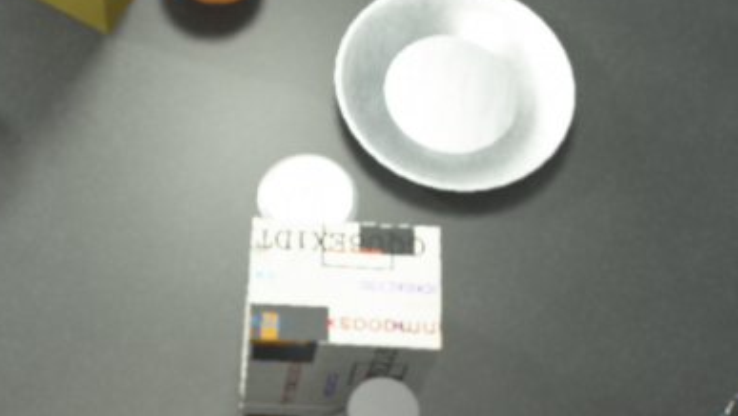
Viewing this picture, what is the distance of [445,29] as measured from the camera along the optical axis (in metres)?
0.915

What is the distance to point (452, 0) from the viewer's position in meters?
0.916

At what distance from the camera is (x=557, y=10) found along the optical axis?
940mm

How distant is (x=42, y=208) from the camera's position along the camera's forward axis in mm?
832
